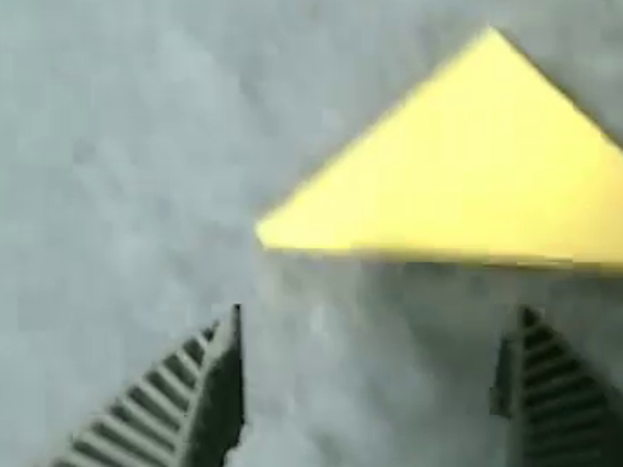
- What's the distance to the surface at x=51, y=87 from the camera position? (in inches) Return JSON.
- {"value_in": 7.8}
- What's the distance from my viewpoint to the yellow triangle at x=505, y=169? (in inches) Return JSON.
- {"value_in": 5.5}
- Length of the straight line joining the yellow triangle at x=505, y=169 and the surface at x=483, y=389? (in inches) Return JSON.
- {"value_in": 1.6}
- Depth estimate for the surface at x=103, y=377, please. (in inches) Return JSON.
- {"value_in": 6.8}
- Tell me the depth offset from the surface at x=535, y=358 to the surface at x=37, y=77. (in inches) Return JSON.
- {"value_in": 3.6}
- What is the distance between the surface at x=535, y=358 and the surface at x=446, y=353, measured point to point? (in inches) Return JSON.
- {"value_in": 1.5}
